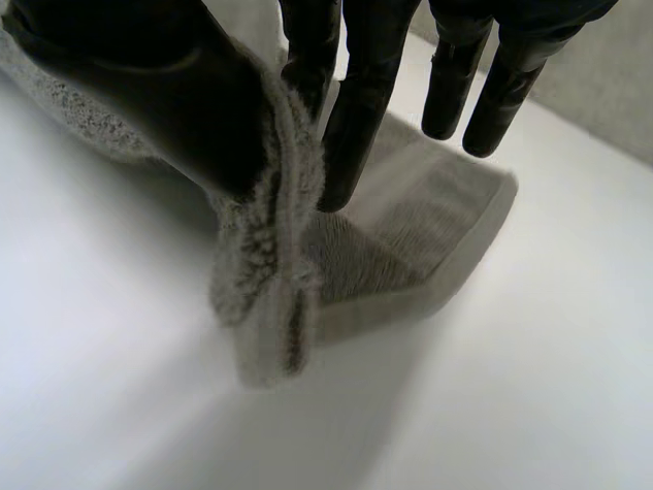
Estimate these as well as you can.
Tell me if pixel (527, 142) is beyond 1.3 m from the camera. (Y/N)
N

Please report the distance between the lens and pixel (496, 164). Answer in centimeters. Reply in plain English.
Pixel (496, 164) has a depth from the camera of 47.3 cm.

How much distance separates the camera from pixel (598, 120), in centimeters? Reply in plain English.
The camera is separated from pixel (598, 120) by 59.0 cm.

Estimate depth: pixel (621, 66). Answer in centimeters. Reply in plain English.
The estimated depth of pixel (621, 66) from the camera is 55.2 cm.

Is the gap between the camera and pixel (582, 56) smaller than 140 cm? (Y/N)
Y

